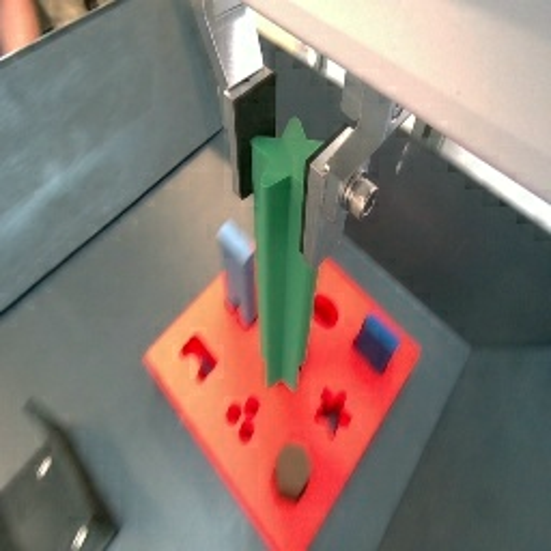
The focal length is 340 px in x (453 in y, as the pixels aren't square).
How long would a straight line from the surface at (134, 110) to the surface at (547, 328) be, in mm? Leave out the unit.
613
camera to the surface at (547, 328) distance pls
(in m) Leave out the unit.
0.38
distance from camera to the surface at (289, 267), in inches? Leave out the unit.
6
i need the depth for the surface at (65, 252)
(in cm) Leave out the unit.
50
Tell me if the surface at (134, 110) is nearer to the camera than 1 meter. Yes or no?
yes
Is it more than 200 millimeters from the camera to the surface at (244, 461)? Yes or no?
yes
